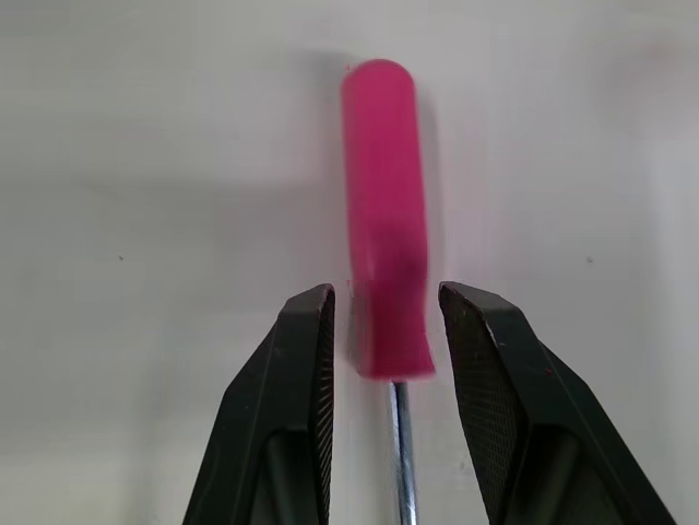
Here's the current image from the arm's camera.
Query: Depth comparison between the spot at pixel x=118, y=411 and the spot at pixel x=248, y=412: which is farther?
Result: The spot at pixel x=118, y=411
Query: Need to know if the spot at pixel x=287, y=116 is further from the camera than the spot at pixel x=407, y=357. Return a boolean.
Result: True
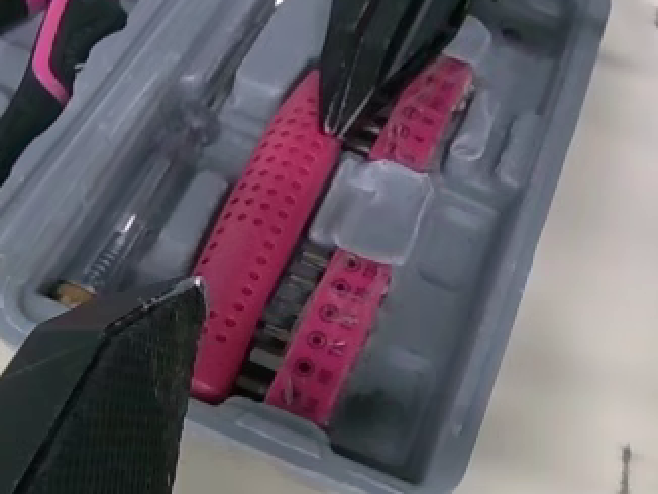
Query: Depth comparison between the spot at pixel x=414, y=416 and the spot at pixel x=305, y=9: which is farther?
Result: The spot at pixel x=305, y=9
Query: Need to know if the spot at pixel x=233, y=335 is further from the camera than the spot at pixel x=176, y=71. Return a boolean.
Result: False
